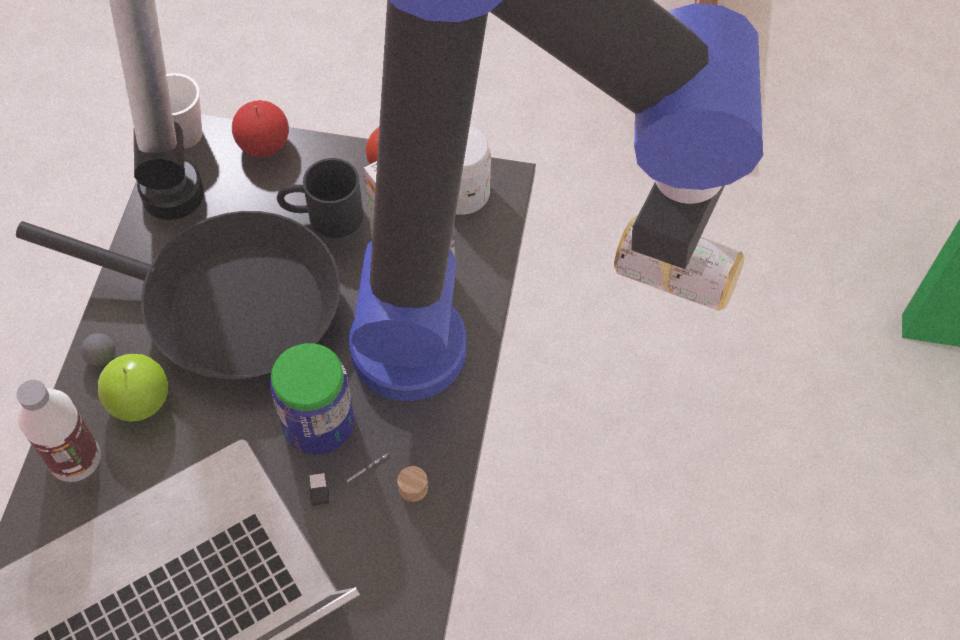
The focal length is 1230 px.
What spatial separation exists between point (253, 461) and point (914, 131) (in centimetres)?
199.7

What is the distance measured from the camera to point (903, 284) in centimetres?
262.2

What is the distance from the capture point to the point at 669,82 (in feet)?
3.248

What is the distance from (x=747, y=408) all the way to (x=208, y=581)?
1.410m

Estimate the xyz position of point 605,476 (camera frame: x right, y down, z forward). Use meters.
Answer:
(0.244, 0.305, 2.390)

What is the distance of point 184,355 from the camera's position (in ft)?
4.856

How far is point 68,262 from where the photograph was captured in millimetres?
2626

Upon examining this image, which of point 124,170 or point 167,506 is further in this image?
point 124,170

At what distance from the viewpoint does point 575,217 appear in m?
2.701

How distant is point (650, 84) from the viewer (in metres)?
0.988

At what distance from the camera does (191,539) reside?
4.464ft

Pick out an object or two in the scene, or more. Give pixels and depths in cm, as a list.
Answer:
- cylinder [412,483]: 138.4 cm
- bottle [57,431]: 130.8 cm

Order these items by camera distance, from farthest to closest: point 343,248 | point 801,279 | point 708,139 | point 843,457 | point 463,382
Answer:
point 801,279 > point 843,457 > point 343,248 > point 463,382 > point 708,139

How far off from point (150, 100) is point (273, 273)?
10.39 inches

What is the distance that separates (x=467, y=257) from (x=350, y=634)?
1.646 feet

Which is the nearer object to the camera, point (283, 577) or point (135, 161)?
point (283, 577)

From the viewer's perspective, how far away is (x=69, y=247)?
1.496 metres

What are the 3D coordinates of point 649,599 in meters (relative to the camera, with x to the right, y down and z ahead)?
(0.313, 0.516, 2.266)
